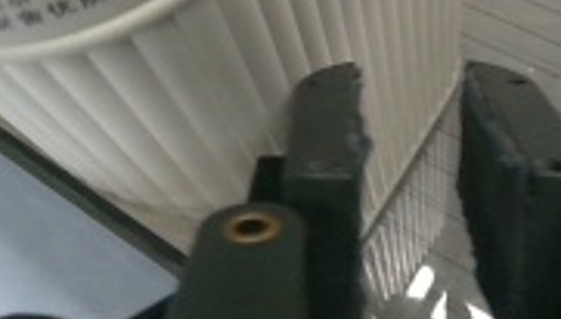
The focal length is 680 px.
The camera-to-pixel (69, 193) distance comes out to 0.20 m.
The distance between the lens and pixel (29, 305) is 0.19 m.
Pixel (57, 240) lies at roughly 0.19 m from the camera.
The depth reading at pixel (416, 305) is 0.17 m.
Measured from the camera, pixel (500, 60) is 0.19 m away.
